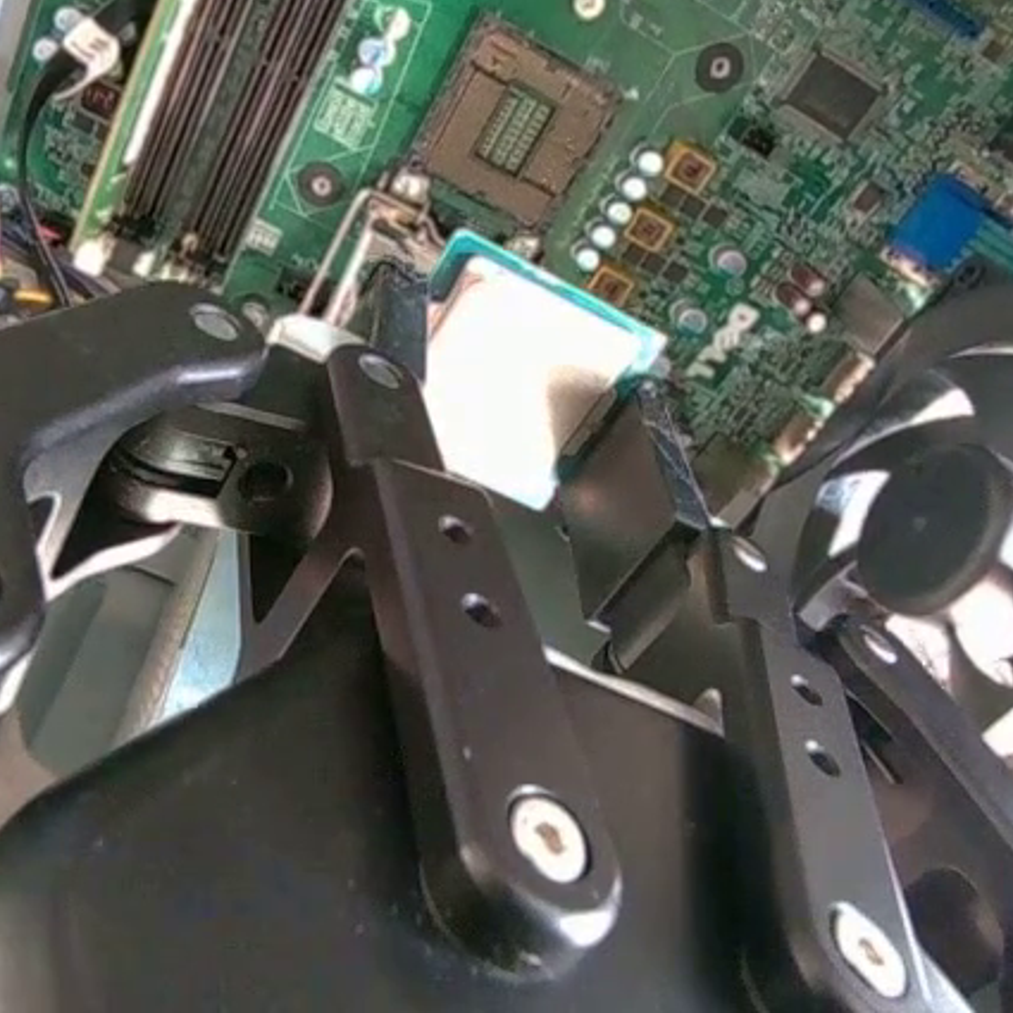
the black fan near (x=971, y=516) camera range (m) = 0.178
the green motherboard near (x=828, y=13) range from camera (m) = 0.230
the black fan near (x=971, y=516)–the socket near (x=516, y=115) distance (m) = 0.143
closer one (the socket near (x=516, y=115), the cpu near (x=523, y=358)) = cpu
